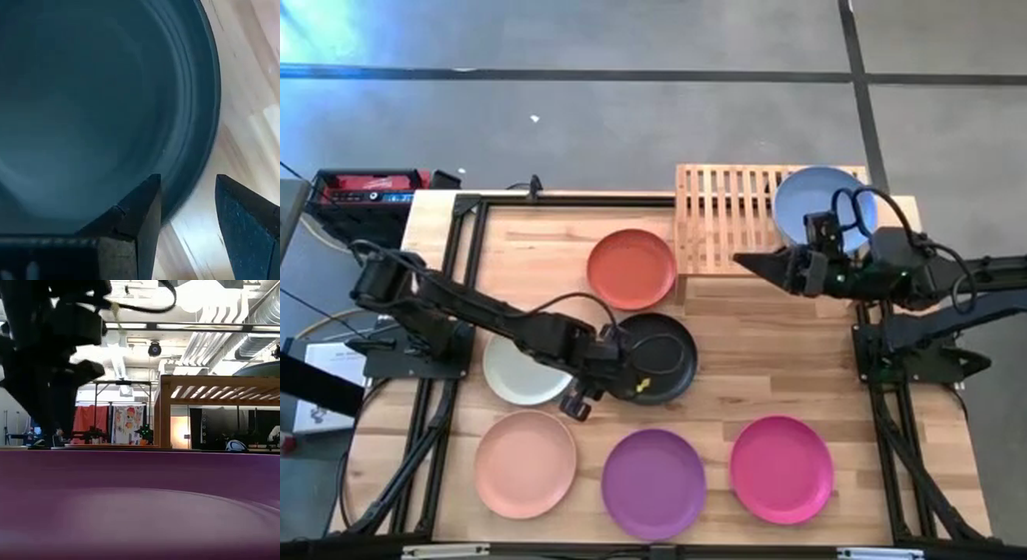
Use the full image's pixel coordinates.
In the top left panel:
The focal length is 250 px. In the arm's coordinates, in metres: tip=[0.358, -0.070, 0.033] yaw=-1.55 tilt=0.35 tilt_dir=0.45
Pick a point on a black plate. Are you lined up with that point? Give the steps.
Black plate: pixel (58, 109)
Going straight down, the gripper lands at: (196, 171)
Gap right in the image: about -0.086 m
Gap up in the image: about 0.039 m
Image right, in the arm's axes = (cos(yaw), sin(yaw)) = (cos(-1.55), sin(-1.55)) = (0.021, -1.000)
Image up, in the arm's axes = (-sin(yaw), cos(yaw)) = (1.000, 0.021)
Move = gap right * image right + gap up * image up = -0.086 * (0.021, -1.000) + 0.039 * (1.000, 0.021) = (0.037, 0.087) m
New position = tip + move = (0.358, -0.070) + (0.037, 0.087) = (0.395, 0.017) m
Distance to move = sqrt(0.037^2 + 0.087^2) = 0.095 m
Lined up (within 0.02 m)? 0.095 >= 0.02, so no
